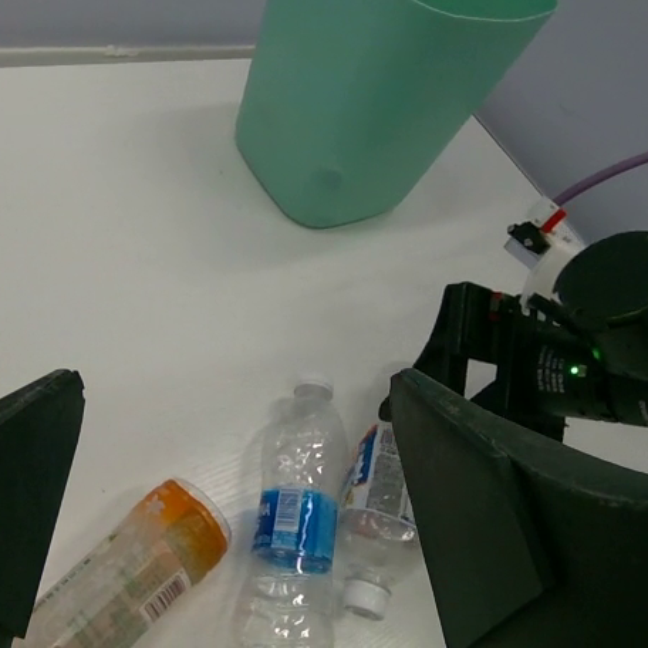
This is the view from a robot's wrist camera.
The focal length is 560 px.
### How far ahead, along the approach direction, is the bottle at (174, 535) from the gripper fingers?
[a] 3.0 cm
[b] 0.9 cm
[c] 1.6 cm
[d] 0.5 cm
a

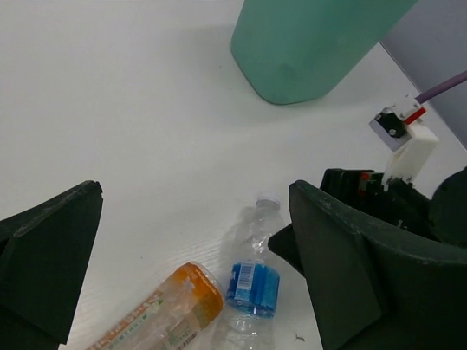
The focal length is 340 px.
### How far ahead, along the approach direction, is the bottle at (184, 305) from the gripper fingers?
0.8 cm.

